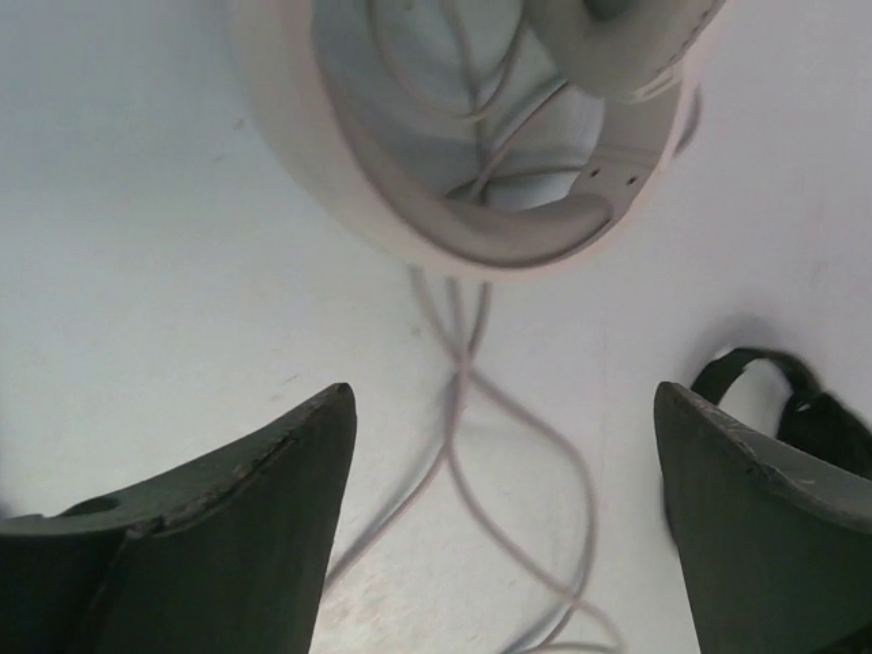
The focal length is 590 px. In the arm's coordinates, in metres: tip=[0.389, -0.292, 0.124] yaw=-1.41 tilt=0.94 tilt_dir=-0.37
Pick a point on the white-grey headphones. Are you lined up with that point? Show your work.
White-grey headphones: at (624, 51)
Going straight down, the gripper lands at: (353, 346)
Offset right in the image: about 0.095 m
Offset up in the image: about 0.118 m
Image right, in the arm's axes = (cos(yaw), sin(yaw)) = (cos(-1.41), sin(-1.41)) = (0.160, -0.987)
Image up, in the arm's axes = (-sin(yaw), cos(yaw)) = (0.987, 0.160)
Move = offset right * image right + offset up * image up = 0.095 * (0.160, -0.987) + 0.118 * (0.987, 0.160) = (0.132, -0.075) m
New position = tip + move = (0.389, -0.292) + (0.132, -0.075) = (0.521, -0.367) m
Length of the move = sqrt(0.132^2 + (-0.075)^2) = 0.152 m
Lined up (within 0.02 m)? 0.152 >= 0.02, so no
